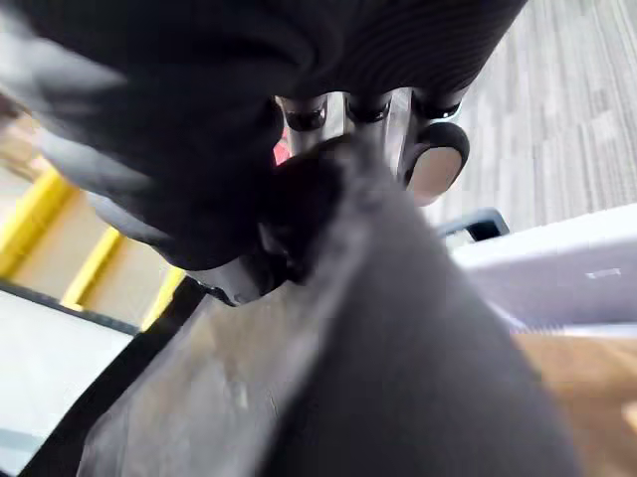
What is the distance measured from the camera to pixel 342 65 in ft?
0.216

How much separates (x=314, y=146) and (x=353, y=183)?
0.017 m

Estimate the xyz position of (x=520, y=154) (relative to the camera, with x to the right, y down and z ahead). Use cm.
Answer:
(57.6, -25.8, 84.9)

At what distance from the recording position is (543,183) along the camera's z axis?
2.464 ft

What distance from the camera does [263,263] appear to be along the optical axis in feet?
0.263

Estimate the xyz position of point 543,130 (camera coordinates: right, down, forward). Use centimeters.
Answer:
(61.8, -31.2, 81.5)

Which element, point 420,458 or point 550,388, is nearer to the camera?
point 420,458

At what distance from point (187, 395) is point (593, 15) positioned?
130.1 cm

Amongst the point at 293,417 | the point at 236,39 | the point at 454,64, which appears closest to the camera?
the point at 236,39

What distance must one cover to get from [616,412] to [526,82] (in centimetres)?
116.0

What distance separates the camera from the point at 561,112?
79.2 cm

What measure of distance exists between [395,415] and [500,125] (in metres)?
1.131

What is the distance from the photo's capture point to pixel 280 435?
95mm

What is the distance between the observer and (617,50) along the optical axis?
724 millimetres

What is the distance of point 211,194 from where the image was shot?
0.059 metres

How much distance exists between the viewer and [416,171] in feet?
0.322

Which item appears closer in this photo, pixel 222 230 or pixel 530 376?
pixel 222 230

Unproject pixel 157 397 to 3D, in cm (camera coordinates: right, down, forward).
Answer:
(-6.0, 5.9, 11.9)

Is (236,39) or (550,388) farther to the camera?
(550,388)

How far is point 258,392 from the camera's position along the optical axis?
0.346 ft

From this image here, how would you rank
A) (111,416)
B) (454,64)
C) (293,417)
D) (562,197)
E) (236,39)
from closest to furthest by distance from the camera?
(236,39) < (454,64) < (293,417) < (111,416) < (562,197)

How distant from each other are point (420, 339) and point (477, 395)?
2.3 centimetres

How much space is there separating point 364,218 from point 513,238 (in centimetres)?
14.2
